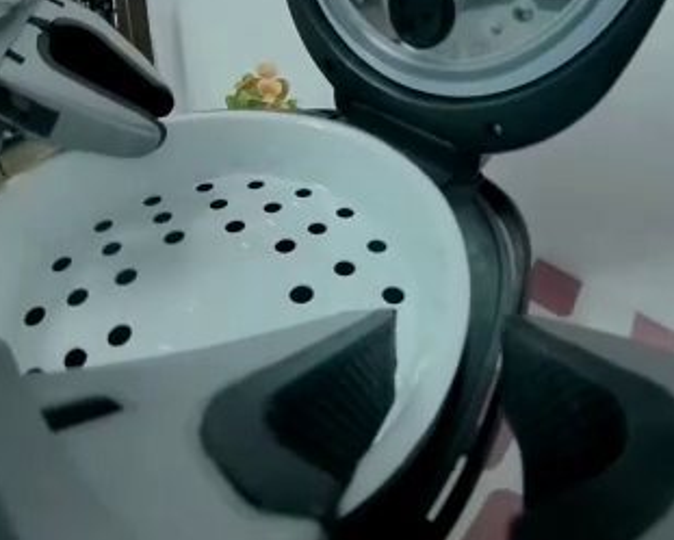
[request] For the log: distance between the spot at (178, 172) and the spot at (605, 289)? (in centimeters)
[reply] Best guess: 43.9 centimeters.
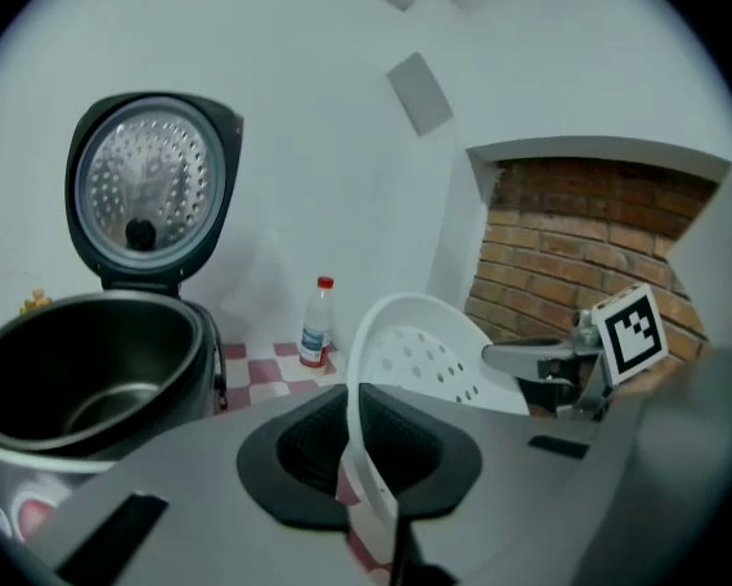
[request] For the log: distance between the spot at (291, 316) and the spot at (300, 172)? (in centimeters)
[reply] Best guess: 36.4 centimeters.
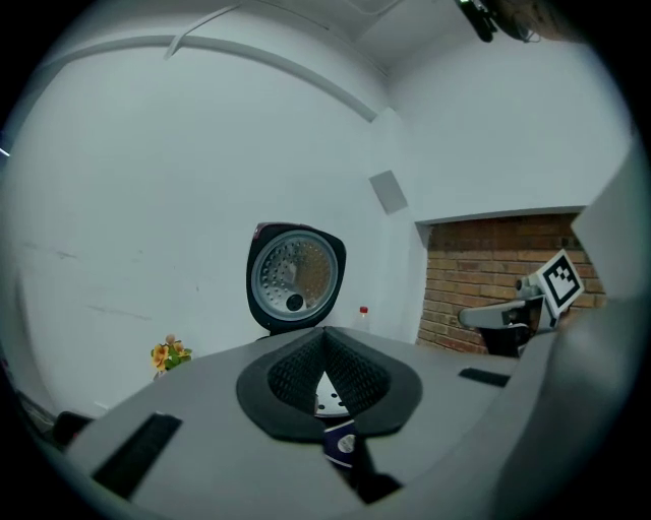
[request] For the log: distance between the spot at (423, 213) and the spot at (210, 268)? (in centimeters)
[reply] Best guess: 94.9 centimeters.
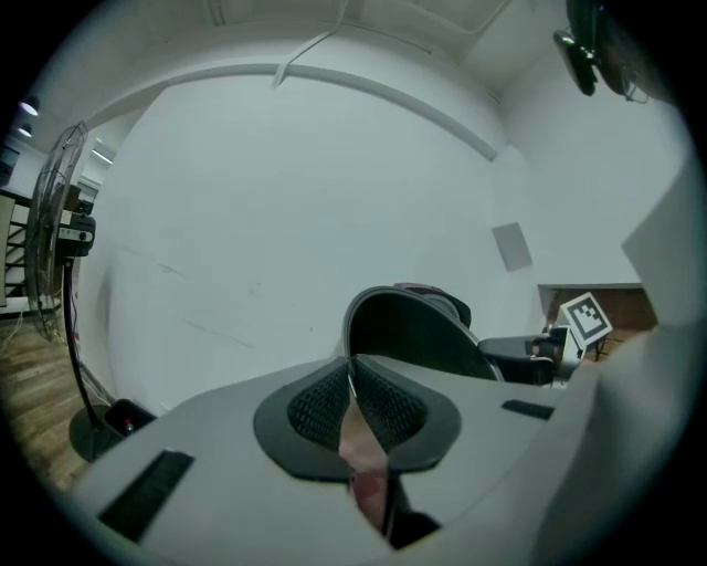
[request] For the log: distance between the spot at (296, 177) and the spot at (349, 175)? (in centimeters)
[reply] Best guess: 18.4 centimeters.
